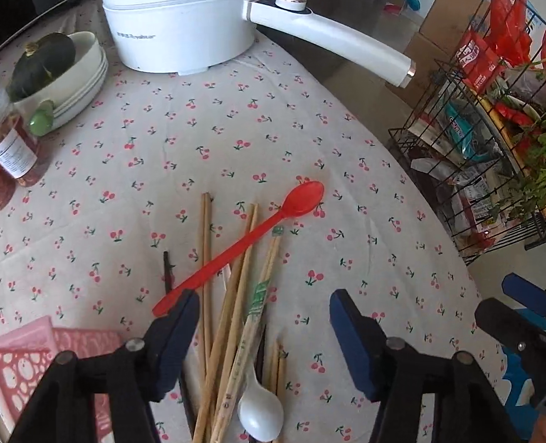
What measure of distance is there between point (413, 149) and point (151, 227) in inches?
17.70

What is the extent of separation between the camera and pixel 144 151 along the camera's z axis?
0.241 metres

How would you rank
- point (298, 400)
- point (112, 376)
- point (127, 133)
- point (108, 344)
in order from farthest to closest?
point (127, 133) > point (298, 400) > point (108, 344) > point (112, 376)

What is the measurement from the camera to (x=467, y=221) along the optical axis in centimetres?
32.9

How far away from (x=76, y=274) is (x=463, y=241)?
1.763 ft

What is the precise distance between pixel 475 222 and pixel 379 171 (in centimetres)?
20.8

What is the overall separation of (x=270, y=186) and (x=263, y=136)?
6.4 centimetres

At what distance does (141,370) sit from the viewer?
64mm

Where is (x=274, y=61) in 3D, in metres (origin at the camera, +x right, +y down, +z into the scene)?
(0.004, -0.238, 0.327)

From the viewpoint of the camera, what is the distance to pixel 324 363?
0.625 feet

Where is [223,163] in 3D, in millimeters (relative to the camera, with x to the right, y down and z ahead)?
(-50, -58, 250)

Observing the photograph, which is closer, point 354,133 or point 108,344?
point 108,344

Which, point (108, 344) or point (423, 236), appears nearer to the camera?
point (108, 344)

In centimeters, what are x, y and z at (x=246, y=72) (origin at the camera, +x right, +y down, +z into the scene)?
(-3.5, -20.5, 30.8)

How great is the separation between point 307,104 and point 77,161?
0.942ft

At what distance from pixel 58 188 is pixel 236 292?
9.00 inches

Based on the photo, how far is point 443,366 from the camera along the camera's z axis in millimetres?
61

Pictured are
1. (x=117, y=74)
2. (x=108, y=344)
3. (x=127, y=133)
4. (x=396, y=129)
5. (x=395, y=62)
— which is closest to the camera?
(x=108, y=344)

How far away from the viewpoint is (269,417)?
0.498 ft

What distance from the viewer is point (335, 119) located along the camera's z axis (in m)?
0.298

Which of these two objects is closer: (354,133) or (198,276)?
(198,276)

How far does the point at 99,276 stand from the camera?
0.188 m

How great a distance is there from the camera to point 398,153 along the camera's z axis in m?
0.448
